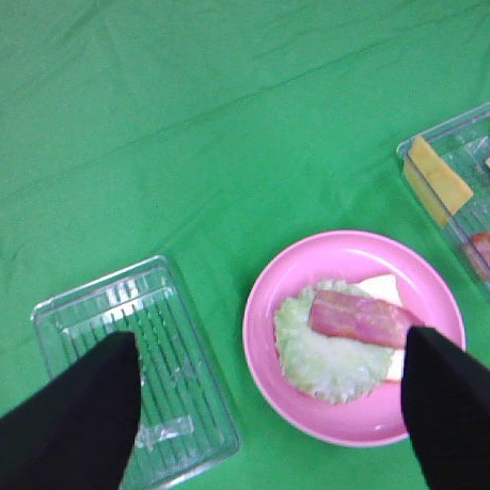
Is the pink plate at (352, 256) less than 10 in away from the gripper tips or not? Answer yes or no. no
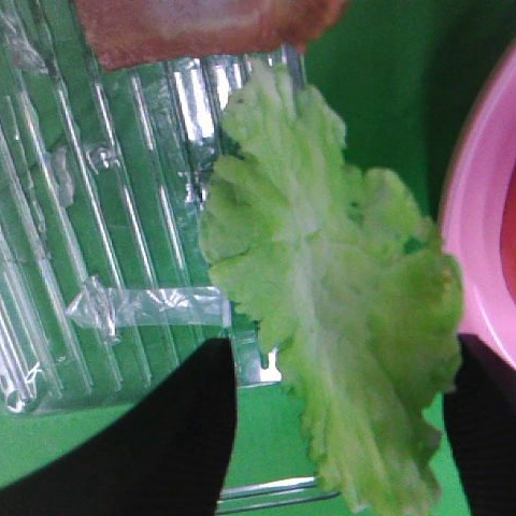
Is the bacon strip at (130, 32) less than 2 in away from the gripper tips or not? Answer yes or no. no
